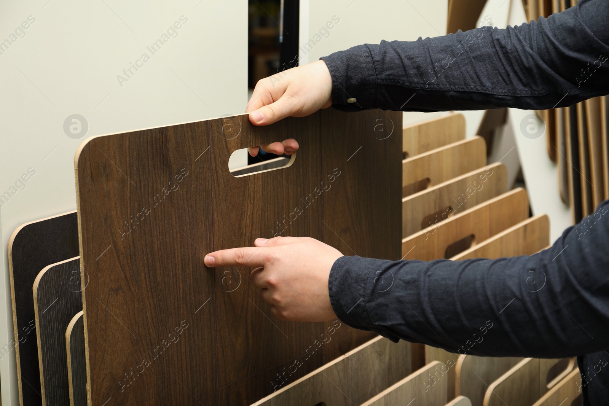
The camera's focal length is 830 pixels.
**Question:** How long is the handle cutout in panel seen at (258, 167) in actual size?
**Answer:** 0.10 meters.

**Question:** Distance between the shirt cuff seen at (357, 292) and the handle cutout in panel seen at (258, 167) please
**Answer:** 0.38 meters.

**Question:** When you look at this photo, can you tell me which of the two, the handle cutout in panel seen at (258, 167) or the shirt cuff seen at (357, 292), is positioned farther away from the camera that took it?
**Answer:** The handle cutout in panel.

